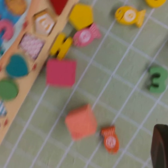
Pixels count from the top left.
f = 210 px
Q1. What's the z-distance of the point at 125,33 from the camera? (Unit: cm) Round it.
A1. 33 cm.

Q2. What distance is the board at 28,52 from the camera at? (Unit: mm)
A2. 347 mm.

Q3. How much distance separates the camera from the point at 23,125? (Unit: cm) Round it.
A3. 37 cm.

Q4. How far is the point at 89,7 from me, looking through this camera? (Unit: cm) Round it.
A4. 32 cm.

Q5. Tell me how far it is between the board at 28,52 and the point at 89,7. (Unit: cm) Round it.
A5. 12 cm.

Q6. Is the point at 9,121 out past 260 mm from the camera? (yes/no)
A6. Yes.

